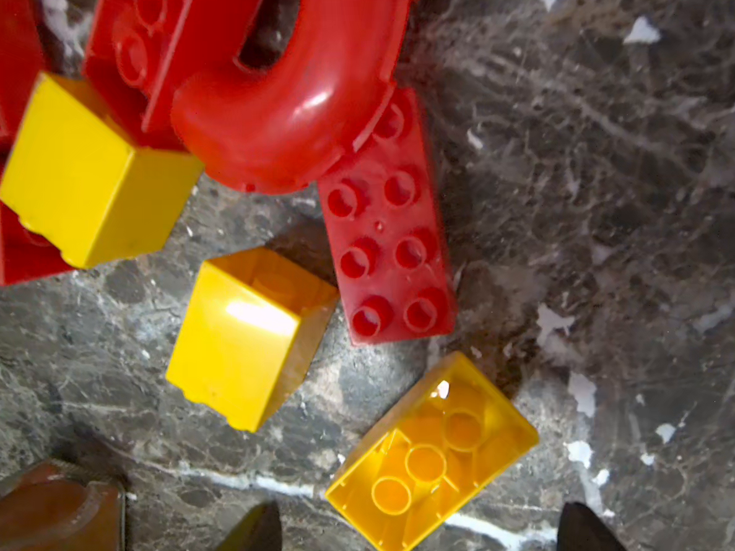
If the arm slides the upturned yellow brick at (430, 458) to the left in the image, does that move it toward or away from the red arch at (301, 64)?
toward

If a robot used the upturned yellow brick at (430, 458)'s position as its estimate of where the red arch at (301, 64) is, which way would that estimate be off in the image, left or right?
right

